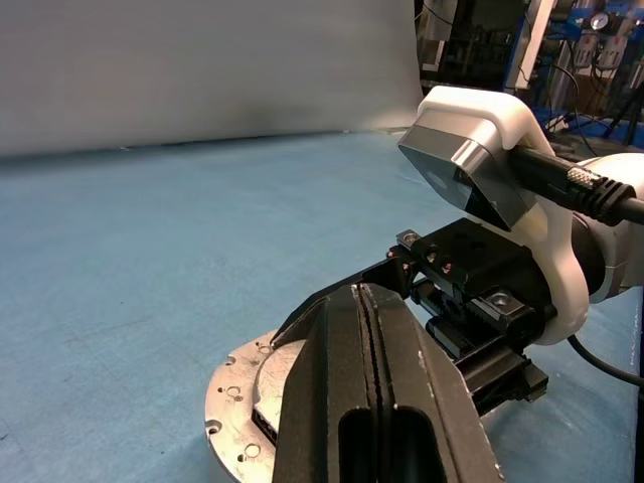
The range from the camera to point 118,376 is 21 cm.
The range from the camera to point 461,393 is 7 cm.
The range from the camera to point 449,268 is 15 cm.
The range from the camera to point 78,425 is 19 cm.
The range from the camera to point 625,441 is 23 cm.
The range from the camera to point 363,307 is 9 cm.
